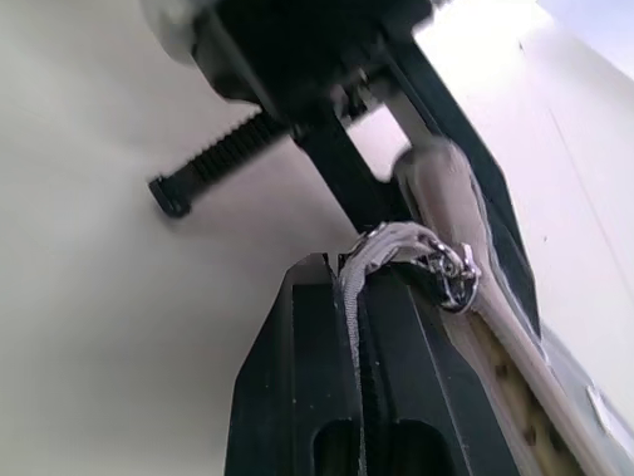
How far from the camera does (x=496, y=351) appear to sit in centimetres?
8.8

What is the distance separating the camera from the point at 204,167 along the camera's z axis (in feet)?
0.41

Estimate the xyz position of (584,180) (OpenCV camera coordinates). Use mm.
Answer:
(173, -37, 332)

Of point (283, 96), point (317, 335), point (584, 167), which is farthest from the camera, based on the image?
point (584, 167)

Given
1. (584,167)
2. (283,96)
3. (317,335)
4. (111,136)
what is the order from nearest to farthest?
(317,335)
(283,96)
(111,136)
(584,167)

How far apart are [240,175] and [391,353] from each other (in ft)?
0.30

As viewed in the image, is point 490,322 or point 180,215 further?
point 180,215

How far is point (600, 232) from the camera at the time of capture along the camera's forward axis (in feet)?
1.00

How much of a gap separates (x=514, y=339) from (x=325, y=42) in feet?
0.20

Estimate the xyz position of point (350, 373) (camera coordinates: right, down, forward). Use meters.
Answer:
(0.004, 0.017, 0.063)

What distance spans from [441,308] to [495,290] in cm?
1.1

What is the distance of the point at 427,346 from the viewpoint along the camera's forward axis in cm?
6.7

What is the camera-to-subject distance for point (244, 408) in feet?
0.20

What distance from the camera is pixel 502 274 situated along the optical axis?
98 mm

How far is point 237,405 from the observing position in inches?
2.42

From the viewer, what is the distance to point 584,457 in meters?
0.08

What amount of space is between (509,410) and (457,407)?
0.03 metres

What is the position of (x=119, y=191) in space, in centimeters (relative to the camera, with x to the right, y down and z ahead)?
(-4.9, -1.2, 12.1)

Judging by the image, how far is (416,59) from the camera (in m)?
0.11

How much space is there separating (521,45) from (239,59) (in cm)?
37.6

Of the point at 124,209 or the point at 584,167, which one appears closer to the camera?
the point at 124,209

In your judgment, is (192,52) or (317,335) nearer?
(317,335)
